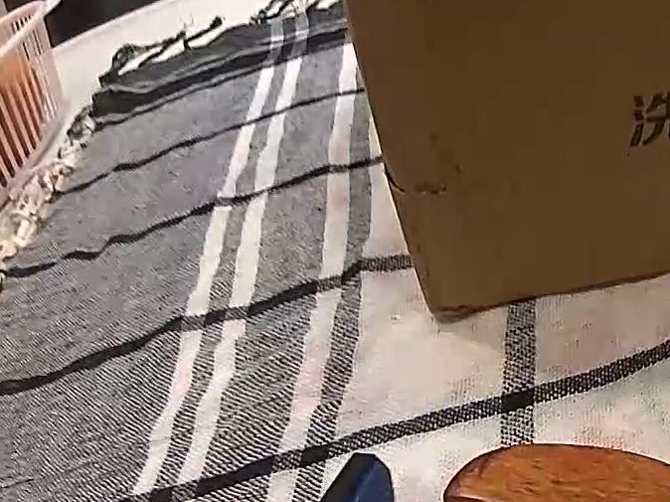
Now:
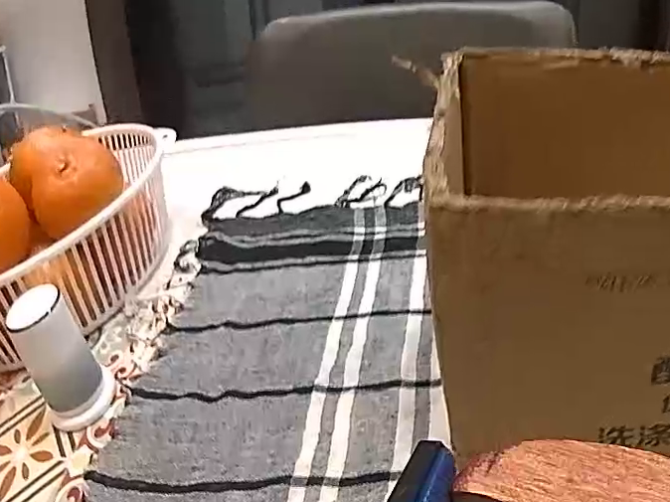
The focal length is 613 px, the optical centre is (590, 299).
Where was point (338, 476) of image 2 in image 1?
[246, 303]
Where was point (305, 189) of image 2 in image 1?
[216, 23]
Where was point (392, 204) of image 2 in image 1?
[315, 8]
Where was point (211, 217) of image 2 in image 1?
[110, 77]
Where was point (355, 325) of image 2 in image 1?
[270, 124]
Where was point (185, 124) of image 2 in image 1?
hidden
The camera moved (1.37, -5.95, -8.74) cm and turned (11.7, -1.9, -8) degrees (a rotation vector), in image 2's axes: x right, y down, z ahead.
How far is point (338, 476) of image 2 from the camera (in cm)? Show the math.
Same point in image 1: (246, 303)
Lens distortion: too large to triangulate
Depth by eye ~ 25.4 cm
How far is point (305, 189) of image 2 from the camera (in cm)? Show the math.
Same point in image 1: (216, 23)
Lens distortion: too large to triangulate
Depth by eye ~ 46.6 cm
